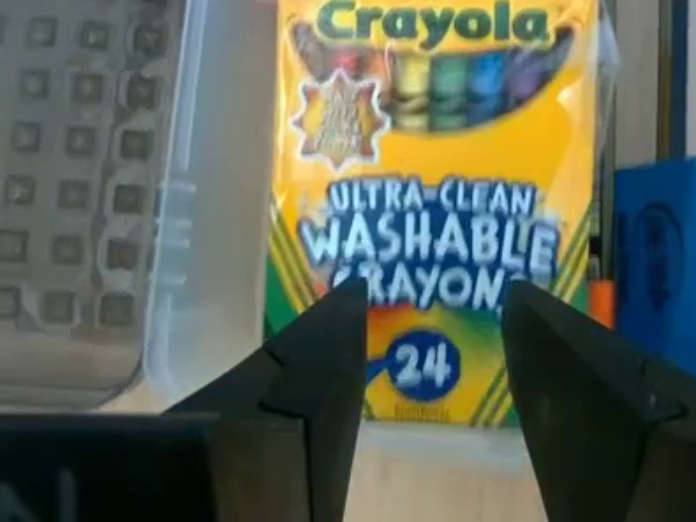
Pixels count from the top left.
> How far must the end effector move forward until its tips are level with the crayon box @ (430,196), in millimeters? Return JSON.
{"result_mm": 20}
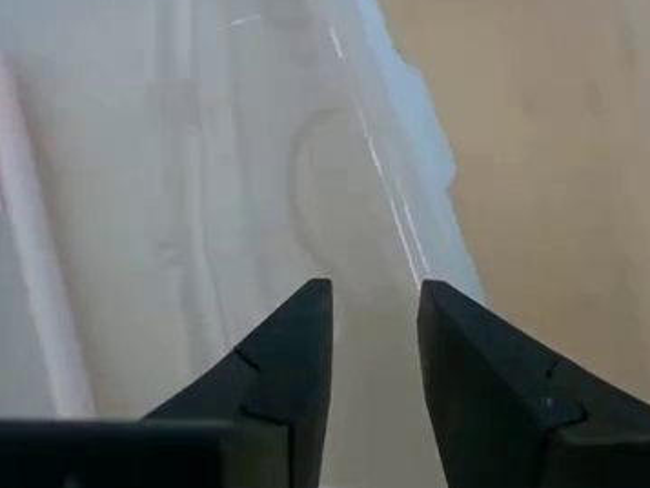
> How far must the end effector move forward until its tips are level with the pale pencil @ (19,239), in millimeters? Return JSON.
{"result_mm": 48}
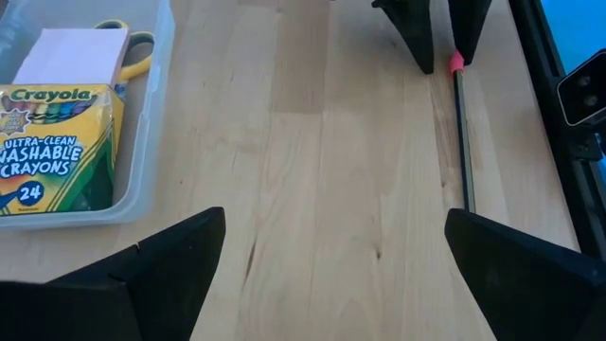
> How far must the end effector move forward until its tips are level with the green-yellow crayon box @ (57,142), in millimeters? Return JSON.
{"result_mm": 105}
